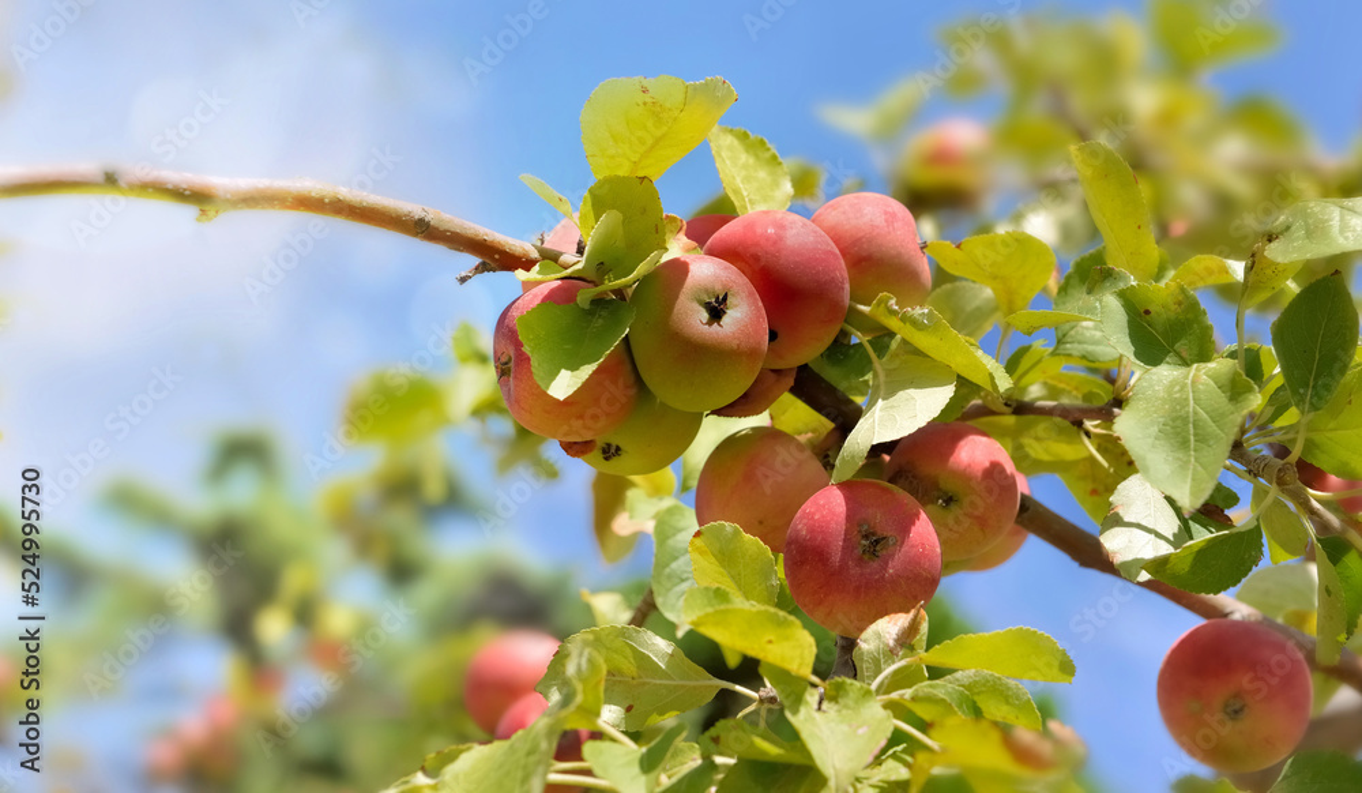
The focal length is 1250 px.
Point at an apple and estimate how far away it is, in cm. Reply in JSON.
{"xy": [789, 281], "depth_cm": 40.3}
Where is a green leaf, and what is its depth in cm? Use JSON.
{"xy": [636, 676], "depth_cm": 37.9}
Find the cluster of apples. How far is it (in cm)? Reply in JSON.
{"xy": [718, 327], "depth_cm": 37.9}
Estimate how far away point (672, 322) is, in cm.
37.8
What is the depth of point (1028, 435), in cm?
47.1
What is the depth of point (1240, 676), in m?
0.457
